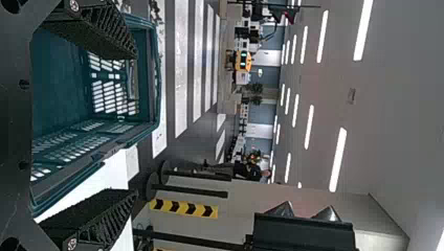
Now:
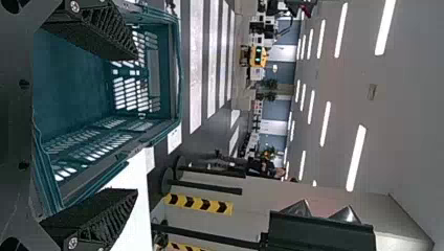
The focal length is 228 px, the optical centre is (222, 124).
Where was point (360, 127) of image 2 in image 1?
[342, 129]
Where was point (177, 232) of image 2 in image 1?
[163, 237]
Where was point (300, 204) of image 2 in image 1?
[283, 205]
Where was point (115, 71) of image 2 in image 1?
[94, 75]
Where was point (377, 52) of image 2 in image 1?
[355, 58]
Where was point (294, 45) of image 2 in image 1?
[279, 50]
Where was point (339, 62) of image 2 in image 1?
[321, 67]
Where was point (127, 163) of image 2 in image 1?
[103, 164]
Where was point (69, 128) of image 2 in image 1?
[46, 130]
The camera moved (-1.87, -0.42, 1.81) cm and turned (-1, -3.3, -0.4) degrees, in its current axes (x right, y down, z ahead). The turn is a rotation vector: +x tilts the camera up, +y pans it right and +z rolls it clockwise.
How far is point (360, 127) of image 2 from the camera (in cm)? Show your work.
Match in image 1: (342, 129)
Lens distortion: small
With the camera's turn undone = (342, 129) rotated by (1, 3.3, 0.4) degrees = (359, 126)
Parallax in x = 359 - 360 = -1 px, too small to triangulate
Depth ≈ 386.1 cm
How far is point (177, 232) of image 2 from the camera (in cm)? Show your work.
Match in image 1: (163, 237)
Lens distortion: small
With the camera's turn undone = (163, 237) rotated by (1, 3.3, 0.4) degrees = (176, 230)
Parallax in y = 230 - 232 = -2 px, too small to triangulate
Depth ≈ 172.0 cm
